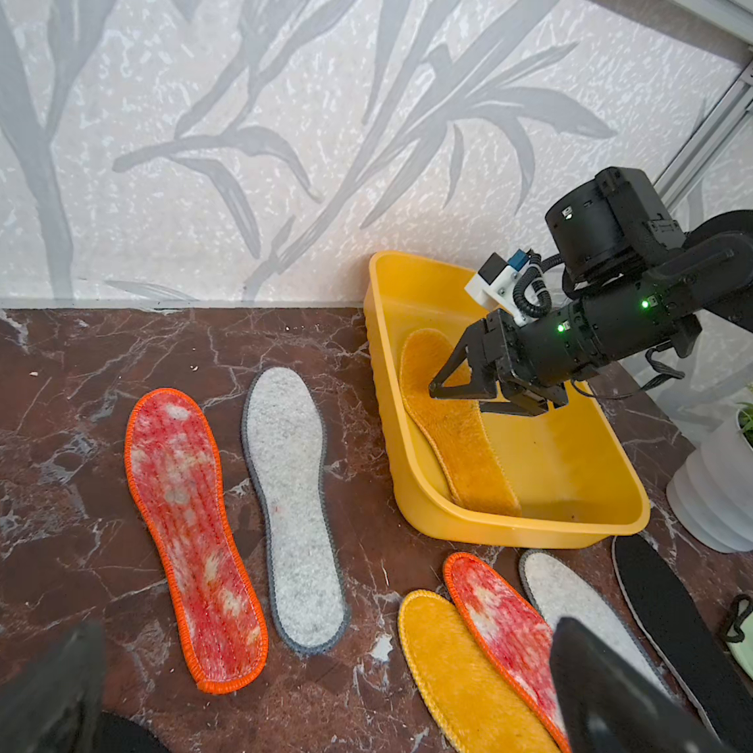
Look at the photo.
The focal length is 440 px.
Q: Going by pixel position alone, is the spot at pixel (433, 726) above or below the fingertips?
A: Below.
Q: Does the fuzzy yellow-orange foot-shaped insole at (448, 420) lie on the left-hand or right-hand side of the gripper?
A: Right.
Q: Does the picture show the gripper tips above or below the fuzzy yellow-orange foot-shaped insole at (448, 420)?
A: Below.
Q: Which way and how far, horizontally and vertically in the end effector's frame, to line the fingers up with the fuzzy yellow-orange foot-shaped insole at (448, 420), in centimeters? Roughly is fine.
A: Right by 13 centimeters and down by 16 centimeters.
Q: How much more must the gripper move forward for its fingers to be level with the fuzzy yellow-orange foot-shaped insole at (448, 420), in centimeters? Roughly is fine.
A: 36 centimeters.
